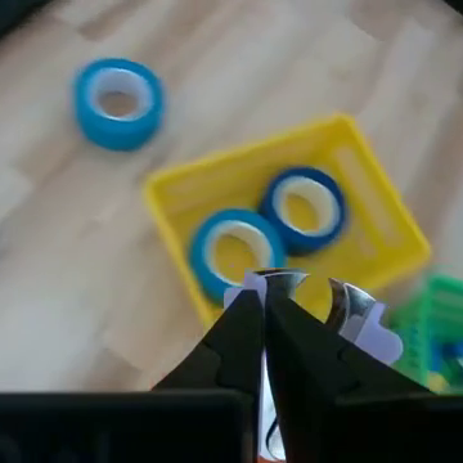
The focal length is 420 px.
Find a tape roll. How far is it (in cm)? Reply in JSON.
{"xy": [113, 75], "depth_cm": 28.8}
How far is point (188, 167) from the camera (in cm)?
24.1
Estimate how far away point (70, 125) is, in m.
0.294
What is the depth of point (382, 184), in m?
0.274
